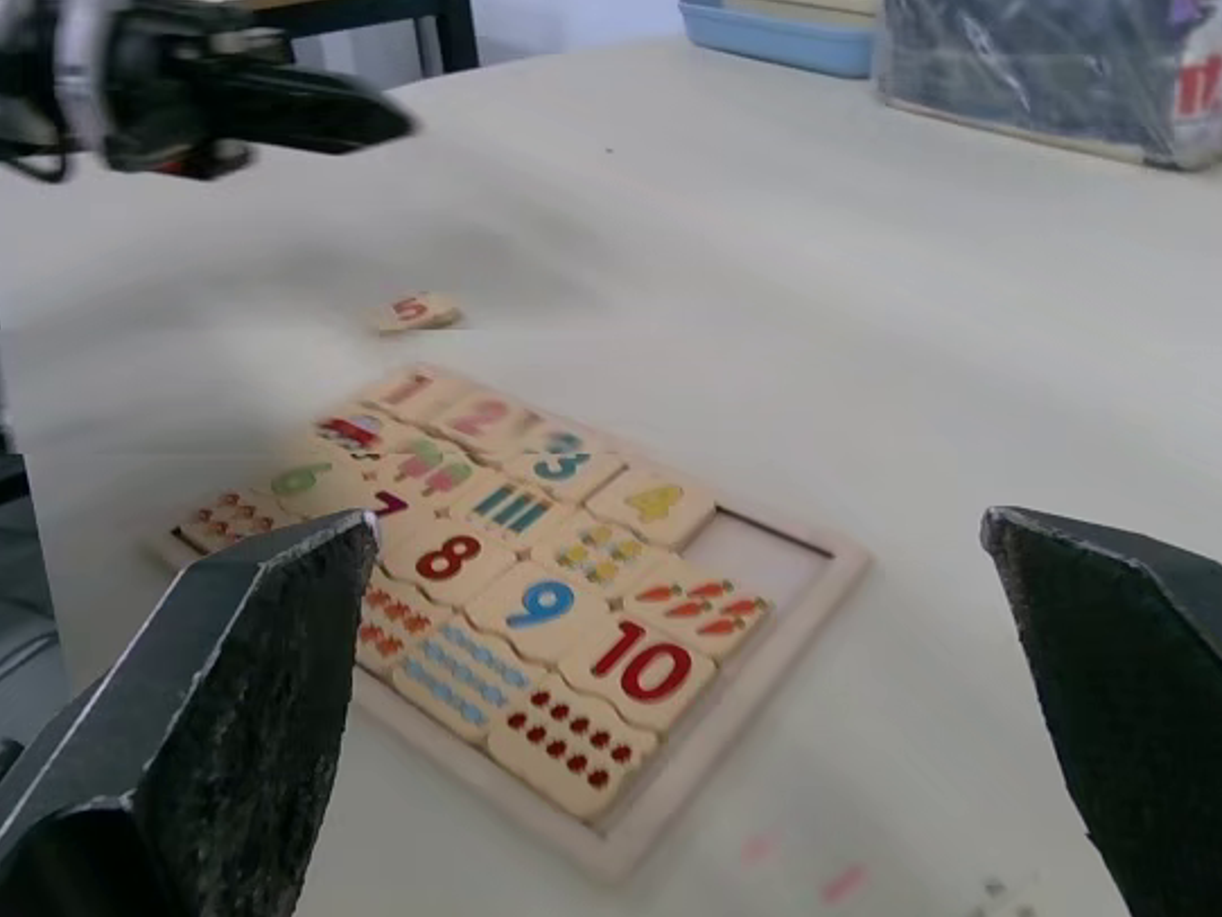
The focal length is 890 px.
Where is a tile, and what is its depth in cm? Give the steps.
Location: (563, 741)
Edges: (535, 789), (599, 701)
Size in the image = √((599 - 535)² + (789 - 701)²) = 109 px
Physical size ≈ 2.7 cm
Distance from the camera = focal length × physical size / size in the image = 890 × 2.7 / 109 = 22.0 cm
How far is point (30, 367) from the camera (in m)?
0.405
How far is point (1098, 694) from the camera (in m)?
0.081
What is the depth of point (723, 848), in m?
0.198
